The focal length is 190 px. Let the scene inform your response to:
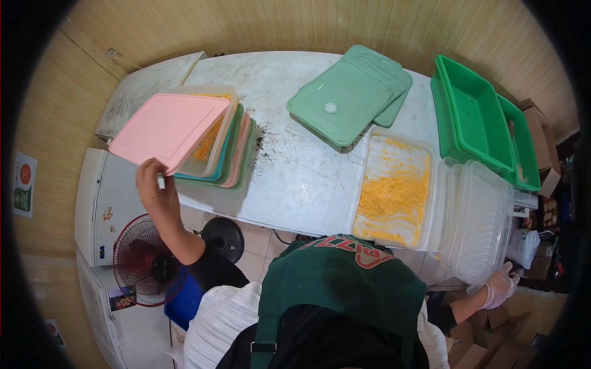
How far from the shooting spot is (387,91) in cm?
50.9

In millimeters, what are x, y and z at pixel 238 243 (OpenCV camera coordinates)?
(-451, 426, 1316)

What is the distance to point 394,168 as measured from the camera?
19.11 inches

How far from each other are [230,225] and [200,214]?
12.91 inches

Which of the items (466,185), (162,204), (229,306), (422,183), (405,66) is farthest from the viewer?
(405,66)

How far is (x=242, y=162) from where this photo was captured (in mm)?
484

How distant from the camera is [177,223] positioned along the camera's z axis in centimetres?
24.8

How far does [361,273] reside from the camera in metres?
0.216

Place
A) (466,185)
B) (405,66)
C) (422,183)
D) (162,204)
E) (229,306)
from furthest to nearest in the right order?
(405,66)
(422,183)
(466,185)
(162,204)
(229,306)

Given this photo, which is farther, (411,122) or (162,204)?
(411,122)

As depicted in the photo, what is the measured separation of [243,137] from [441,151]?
1.966ft

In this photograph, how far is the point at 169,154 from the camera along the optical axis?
25.8 centimetres

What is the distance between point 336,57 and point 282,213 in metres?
0.608

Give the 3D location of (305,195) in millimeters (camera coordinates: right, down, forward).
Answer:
(17, 23, 502)

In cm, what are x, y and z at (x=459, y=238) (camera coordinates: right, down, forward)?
(38.3, 12.4, 31.4)

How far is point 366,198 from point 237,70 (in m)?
0.662

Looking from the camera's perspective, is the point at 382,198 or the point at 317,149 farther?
the point at 317,149

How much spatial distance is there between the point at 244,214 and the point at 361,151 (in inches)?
14.75

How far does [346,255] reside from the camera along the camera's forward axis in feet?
0.817

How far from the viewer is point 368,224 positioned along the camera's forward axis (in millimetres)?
469

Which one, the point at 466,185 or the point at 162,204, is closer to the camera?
the point at 162,204

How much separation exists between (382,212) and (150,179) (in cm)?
50.2

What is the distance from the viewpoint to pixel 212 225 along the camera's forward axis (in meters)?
1.376
